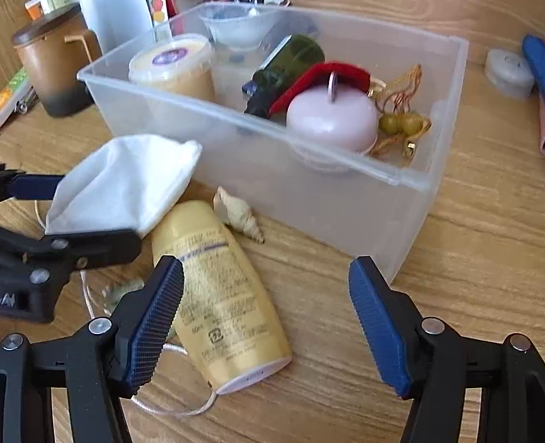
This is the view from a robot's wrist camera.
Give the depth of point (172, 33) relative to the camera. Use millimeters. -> 255mm
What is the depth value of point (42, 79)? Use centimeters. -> 25.1cm
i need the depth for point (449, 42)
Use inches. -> 7.0in
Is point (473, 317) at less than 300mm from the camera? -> Yes
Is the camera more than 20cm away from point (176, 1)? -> Yes
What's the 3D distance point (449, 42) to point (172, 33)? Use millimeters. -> 245mm
